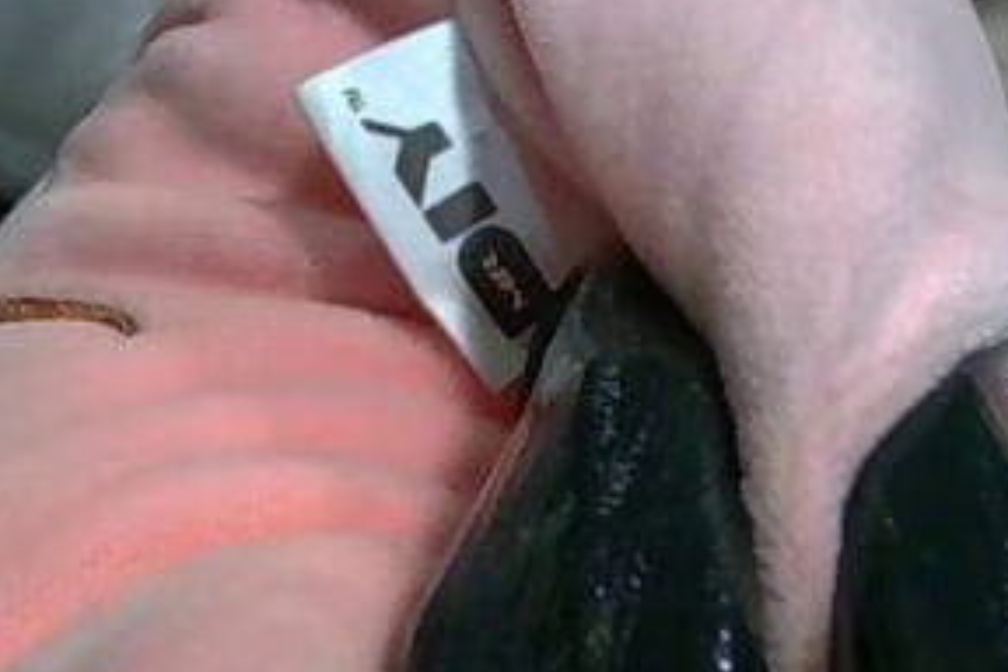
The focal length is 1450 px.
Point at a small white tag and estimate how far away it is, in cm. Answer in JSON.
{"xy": [407, 127], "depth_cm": 11.2}
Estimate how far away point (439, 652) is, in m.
0.06
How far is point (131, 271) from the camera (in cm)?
12.3
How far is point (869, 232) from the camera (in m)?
0.07
